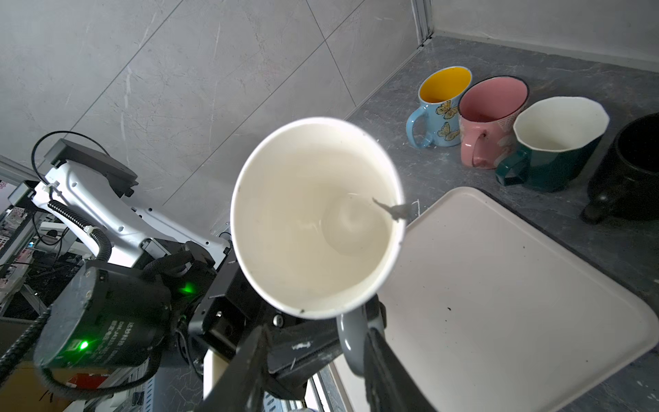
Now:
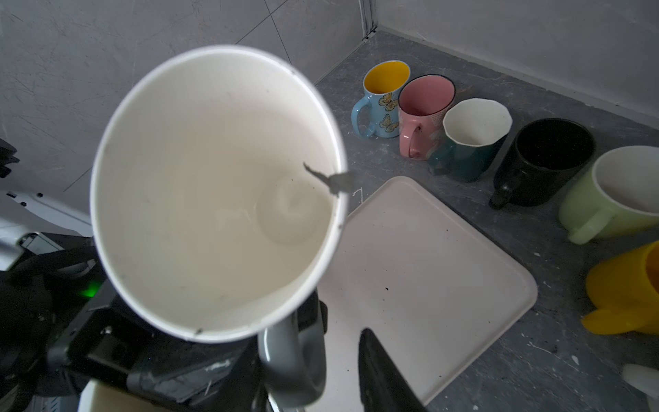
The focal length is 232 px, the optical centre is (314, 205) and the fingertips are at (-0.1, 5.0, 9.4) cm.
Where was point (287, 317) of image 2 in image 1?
[358, 308]
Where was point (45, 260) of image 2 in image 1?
[164, 261]
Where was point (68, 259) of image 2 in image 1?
[177, 261]
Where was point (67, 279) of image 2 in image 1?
[173, 278]
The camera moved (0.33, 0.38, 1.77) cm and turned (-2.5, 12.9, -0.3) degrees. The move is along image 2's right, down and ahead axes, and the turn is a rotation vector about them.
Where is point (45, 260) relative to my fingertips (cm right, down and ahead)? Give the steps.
Match in image 1: (164, 261)
Lens distortion: small
With the camera's turn undone = (164, 261) rotated by (2.5, -12.9, 0.3) degrees = (78, 259)
Shift in x = 78 − 45 = 33 px
Pixels from centre = 78 − 314 = -236 px
Depth = (focal length × move right − pixels from centre × move ahead) ÷ shift = (232 × 0.33 − (-236) × 1.77) ÷ 33 = (76.56 − (-417.72)) ÷ 33 = 494.28 ÷ 33 = 15.0 cm
Right of the camera ≈ -17.5 cm
Down from the camera ≈ 3.3 cm
Offset = (right, down, depth) − fingertips = (-17.5, 3.3, 15.0) − (-0.1, 5.0, 9.4) = (-17.4, -1.7, 5.6) cm
Is that point where the fingertips would close? no
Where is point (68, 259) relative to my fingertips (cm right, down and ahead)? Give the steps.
Match in image 1: (177, 261)
Lens distortion: small
With the camera's turn undone = (177, 261) rotated by (2.5, -12.9, 0.3) degrees = (96, 259)
Shift in x = 96 − 68 = 28 px
Pixels from centre = 96 − 314 = -218 px
Depth = (focal length × move right − pixels from centre × move ahead) ÷ shift = (232 × 0.33 − (-218) × 1.77) ÷ 28 = (76.56 − (-385.86)) ÷ 28 = 462.42 ÷ 28 = 16.5 cm
Right of the camera ≈ -17.5 cm
Down from the camera ≈ 3.6 cm
Offset = (right, down, depth) − fingertips = (-17.5, 3.6, 16.5) − (-0.1, 5.0, 9.4) = (-17.4, -1.4, 7.1) cm
Is that point where the fingertips would close? no
